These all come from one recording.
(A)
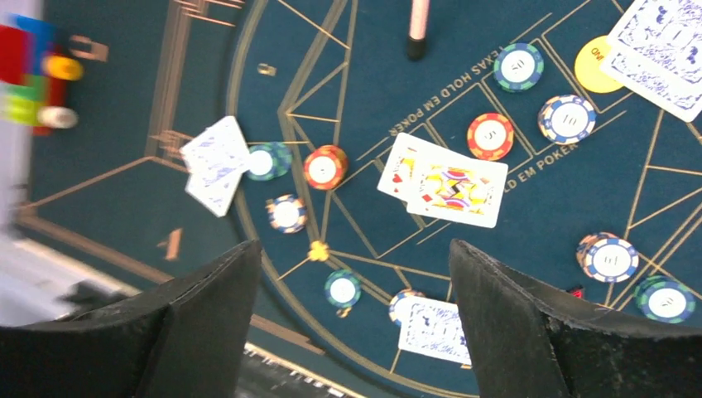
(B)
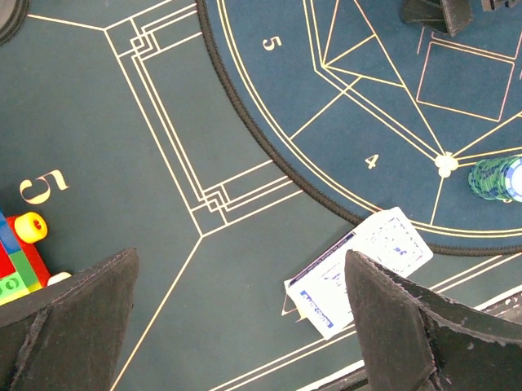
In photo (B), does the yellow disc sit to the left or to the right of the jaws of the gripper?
left
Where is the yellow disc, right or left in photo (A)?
right
